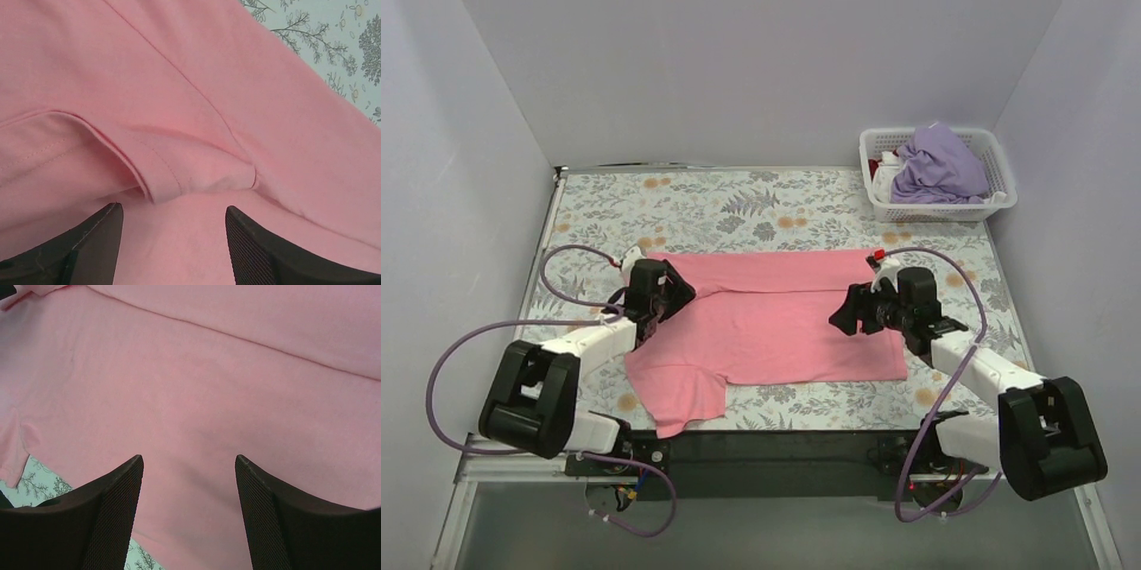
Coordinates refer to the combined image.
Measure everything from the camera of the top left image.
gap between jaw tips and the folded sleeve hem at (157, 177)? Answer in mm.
19 millimeters
